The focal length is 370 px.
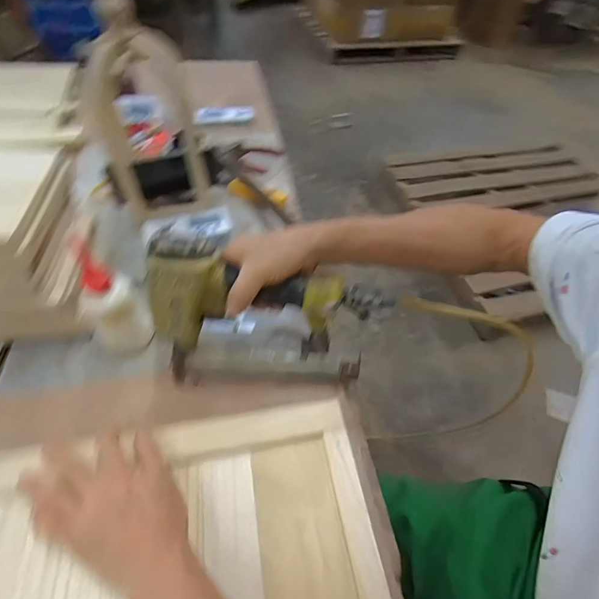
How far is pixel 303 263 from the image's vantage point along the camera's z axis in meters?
0.367

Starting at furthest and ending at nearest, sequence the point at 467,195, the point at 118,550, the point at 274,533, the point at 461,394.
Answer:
1. the point at 467,195
2. the point at 461,394
3. the point at 274,533
4. the point at 118,550

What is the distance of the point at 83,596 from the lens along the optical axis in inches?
12.92

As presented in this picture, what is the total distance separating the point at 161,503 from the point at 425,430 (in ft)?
3.092

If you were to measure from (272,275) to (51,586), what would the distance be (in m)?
0.325

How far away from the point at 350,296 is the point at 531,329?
3.643 feet

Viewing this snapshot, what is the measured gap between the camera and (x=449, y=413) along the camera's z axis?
115.1 centimetres

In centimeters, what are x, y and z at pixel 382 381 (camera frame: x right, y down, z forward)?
(27.2, 26.7, 122.3)

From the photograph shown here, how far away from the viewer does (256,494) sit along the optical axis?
14.58 inches

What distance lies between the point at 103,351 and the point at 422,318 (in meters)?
1.145

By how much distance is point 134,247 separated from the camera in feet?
1.922

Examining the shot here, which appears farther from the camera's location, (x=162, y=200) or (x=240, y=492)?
(x=162, y=200)

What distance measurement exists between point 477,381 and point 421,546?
911 millimetres

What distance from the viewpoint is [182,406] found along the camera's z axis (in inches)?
16.68

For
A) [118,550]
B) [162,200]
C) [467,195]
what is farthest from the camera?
[467,195]

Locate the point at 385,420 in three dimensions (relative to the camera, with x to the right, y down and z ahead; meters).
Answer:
(0.258, 0.361, 1.125)

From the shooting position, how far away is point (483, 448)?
1.074 m

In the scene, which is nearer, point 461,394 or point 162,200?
point 162,200

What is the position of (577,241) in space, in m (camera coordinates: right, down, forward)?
(0.225, -0.048, 0.294)

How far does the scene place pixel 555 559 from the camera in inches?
11.89

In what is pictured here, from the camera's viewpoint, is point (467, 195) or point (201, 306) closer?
point (201, 306)

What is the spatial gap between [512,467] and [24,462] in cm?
113.5

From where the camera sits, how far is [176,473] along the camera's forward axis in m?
0.382
